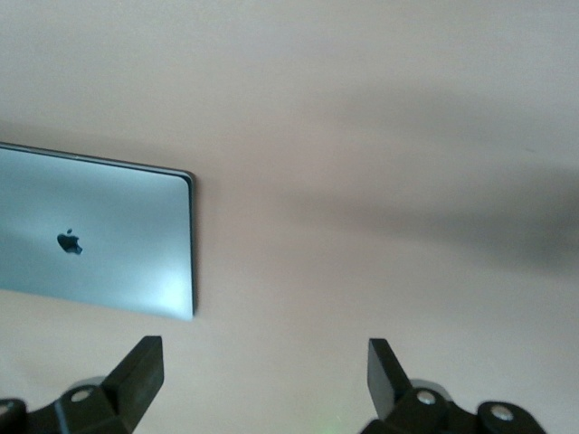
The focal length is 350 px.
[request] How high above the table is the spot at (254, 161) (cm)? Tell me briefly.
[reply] Measured up from the table, the spot at (254, 161) is at 0.0 centimetres.
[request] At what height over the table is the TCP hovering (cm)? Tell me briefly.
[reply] The tool tip's height over the table is 22.8 centimetres.
